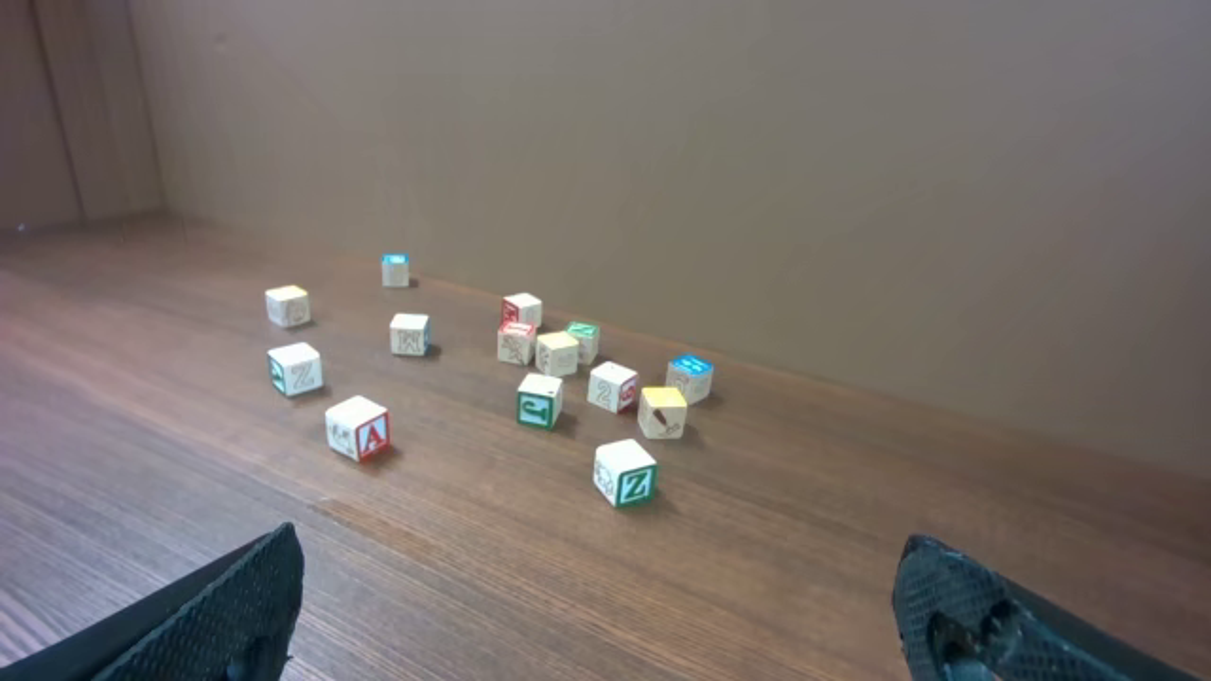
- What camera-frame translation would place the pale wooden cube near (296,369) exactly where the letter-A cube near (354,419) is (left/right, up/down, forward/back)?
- 73 mm right; 30 mm down; 66 mm back
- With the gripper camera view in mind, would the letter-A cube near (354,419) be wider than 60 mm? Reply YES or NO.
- NO
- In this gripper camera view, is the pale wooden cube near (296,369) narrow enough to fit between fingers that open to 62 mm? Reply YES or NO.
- YES
